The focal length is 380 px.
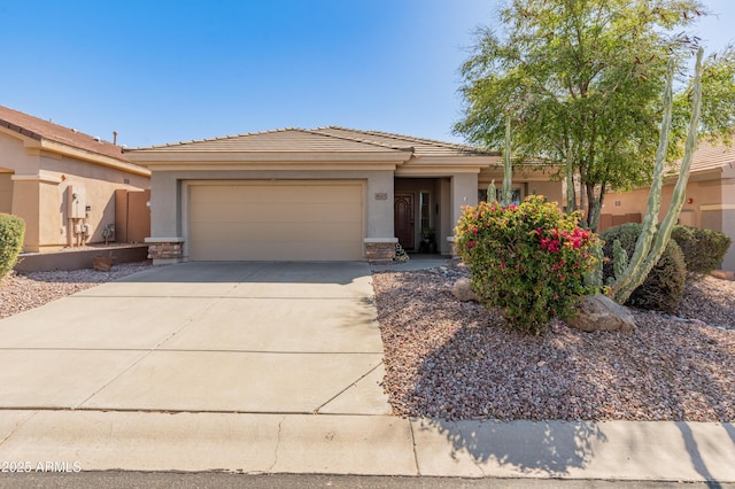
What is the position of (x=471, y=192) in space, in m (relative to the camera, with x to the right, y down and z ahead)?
(3.16, -1.59, 11.53)

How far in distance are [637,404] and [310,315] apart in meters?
4.16

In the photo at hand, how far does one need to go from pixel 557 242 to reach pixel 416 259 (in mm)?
7501

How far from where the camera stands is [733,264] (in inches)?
397

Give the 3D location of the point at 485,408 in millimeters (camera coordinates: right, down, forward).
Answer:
(1014, 1410, 3268)

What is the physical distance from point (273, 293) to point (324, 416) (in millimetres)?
4287

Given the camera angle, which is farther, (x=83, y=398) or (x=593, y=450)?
(x=83, y=398)

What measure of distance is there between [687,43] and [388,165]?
7.20 metres

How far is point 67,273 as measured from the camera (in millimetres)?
8961

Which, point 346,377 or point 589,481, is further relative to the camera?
point 346,377

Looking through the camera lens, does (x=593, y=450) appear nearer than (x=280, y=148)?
Yes

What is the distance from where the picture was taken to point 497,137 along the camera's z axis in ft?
34.9

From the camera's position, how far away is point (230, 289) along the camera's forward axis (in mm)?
7461

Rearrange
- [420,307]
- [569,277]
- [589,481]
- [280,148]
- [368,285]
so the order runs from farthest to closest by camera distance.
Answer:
[280,148] → [368,285] → [420,307] → [569,277] → [589,481]

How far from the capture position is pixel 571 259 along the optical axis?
4078 millimetres

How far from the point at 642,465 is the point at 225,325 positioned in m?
4.84

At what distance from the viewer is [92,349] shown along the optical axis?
452 centimetres

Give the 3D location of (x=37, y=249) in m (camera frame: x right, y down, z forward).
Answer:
(-8.77, 0.14, 10.07)

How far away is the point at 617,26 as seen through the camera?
28.6 feet

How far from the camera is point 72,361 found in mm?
4191

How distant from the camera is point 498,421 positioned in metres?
3.12

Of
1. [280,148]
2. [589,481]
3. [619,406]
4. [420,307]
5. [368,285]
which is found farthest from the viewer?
[280,148]

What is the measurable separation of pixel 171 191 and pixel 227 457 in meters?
9.66
